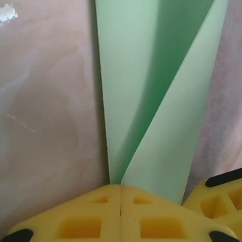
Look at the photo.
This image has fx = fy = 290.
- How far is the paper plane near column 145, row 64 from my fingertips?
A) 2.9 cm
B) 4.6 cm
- B
